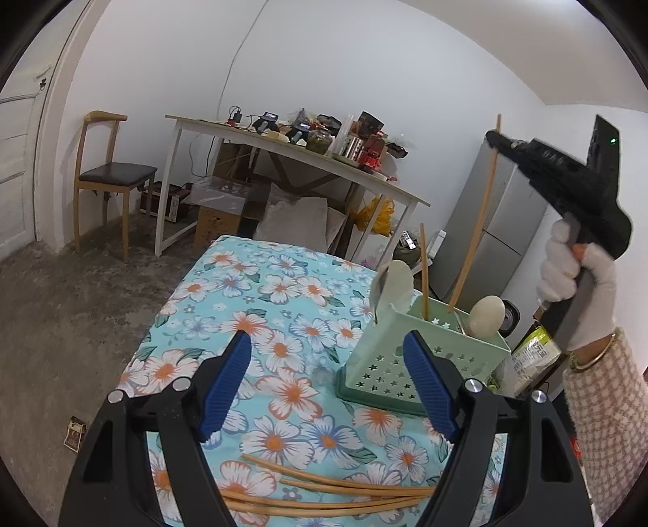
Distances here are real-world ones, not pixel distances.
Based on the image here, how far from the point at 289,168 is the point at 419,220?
128.9 cm

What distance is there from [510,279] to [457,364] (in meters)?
2.291

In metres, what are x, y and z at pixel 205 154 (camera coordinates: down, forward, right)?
(-0.998, 1.749, -0.994)

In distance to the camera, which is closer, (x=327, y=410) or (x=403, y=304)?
(x=327, y=410)

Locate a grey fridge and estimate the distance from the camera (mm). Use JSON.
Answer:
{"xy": [498, 231], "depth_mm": 1621}

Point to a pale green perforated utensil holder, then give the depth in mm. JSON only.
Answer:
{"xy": [389, 356], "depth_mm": 245}

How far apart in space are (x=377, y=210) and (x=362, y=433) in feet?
4.636

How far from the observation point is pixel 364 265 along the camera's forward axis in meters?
1.756

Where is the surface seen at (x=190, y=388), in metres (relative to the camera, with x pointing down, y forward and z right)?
(0.038, 0.069, -0.045)

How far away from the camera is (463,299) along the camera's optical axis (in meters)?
1.907

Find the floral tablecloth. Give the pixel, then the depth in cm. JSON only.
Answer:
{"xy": [263, 308], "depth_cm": 34.0}

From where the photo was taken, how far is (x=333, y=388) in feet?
0.930

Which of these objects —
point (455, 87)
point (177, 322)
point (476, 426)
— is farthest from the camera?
point (455, 87)

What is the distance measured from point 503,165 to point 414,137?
0.792 m

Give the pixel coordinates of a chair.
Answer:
(109, 178)

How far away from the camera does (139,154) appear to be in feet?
3.778

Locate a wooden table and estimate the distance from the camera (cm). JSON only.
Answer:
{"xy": [299, 158], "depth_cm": 89.2}

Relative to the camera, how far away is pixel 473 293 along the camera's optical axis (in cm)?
187.9

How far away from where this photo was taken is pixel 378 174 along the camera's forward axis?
4.541 ft

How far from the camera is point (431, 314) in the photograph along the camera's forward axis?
0.956 ft

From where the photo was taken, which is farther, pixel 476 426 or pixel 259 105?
pixel 259 105

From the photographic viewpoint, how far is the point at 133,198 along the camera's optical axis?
1.301m
